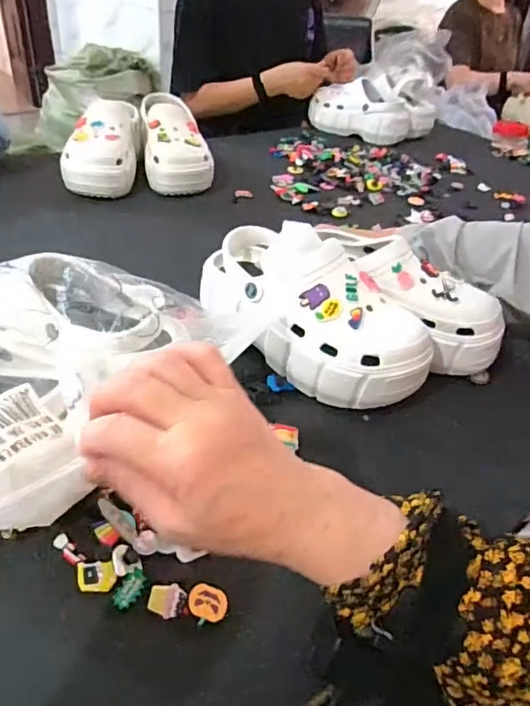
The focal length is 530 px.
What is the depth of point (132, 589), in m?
0.349
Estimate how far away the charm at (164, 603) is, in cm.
34.6
